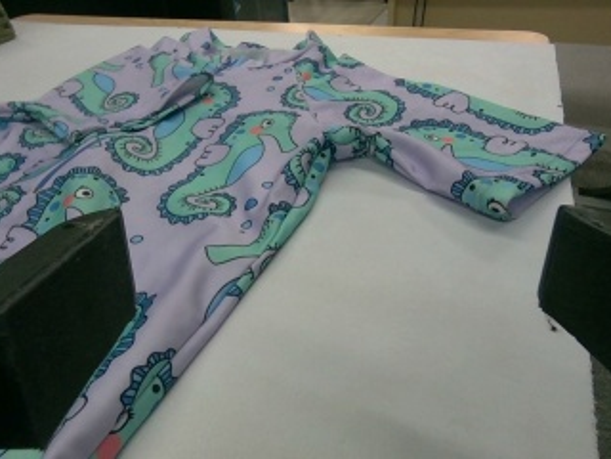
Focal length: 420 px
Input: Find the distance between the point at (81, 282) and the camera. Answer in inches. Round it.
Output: 3 in.
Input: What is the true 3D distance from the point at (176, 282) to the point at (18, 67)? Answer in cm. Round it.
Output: 41 cm.
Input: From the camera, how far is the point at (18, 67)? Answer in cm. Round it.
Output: 43 cm.
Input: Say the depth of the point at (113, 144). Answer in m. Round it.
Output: 0.26 m.
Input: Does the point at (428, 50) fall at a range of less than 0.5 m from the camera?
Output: Yes.
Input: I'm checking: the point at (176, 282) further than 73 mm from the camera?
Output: Yes.
